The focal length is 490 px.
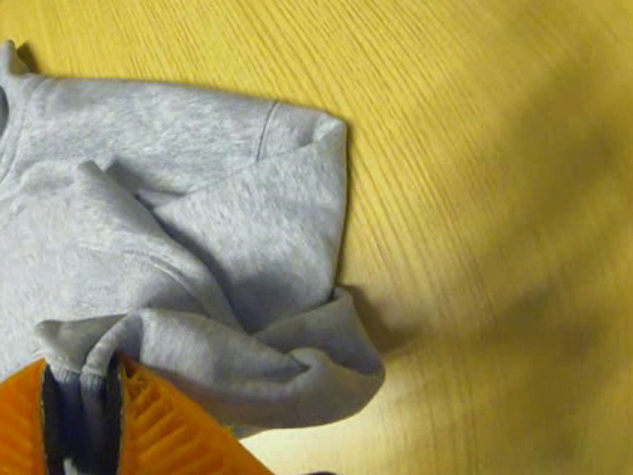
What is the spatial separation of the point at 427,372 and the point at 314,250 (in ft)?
0.286

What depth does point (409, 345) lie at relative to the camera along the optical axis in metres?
0.221

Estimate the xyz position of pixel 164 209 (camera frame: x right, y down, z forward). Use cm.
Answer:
(-7.1, -1.5, 21.7)

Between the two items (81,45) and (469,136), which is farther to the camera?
(81,45)

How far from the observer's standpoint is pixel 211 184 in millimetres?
220

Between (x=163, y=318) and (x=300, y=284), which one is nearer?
(x=163, y=318)

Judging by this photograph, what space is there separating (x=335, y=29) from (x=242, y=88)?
0.217 feet

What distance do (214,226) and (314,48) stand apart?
0.409 feet

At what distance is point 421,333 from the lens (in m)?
0.221

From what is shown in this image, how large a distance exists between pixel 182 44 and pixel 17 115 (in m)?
0.120

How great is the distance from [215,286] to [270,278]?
0.084ft

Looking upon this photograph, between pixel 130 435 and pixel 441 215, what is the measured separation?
0.566 feet

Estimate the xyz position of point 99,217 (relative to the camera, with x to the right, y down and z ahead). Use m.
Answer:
(-0.101, -0.010, 0.208)

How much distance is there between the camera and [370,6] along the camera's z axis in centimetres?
24.2

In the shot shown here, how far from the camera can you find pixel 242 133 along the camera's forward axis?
0.227 metres

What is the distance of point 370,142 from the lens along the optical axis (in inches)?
9.28

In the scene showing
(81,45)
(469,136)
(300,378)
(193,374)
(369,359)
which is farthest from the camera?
(81,45)

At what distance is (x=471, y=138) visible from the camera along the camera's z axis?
0.736 ft

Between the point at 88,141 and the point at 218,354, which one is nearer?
the point at 218,354

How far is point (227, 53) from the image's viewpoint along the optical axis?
0.851ft

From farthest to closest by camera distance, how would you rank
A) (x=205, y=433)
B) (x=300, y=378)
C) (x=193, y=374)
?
1. (x=300, y=378)
2. (x=193, y=374)
3. (x=205, y=433)

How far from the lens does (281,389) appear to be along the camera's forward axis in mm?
152

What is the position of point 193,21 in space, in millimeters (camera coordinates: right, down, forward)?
(-68, -153, 268)
